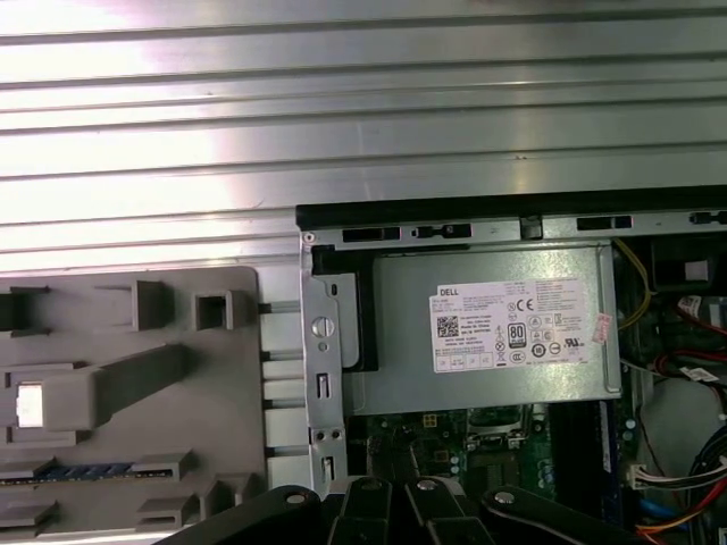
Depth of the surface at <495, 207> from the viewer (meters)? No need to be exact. approx. 0.21m
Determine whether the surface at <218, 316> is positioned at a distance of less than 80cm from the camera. yes
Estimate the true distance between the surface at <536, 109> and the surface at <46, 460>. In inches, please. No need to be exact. approx. 20in
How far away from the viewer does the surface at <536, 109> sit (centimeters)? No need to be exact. approx. 39cm
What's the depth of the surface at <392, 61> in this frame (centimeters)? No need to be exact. approx. 39cm
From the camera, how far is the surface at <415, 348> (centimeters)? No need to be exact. approx. 22cm
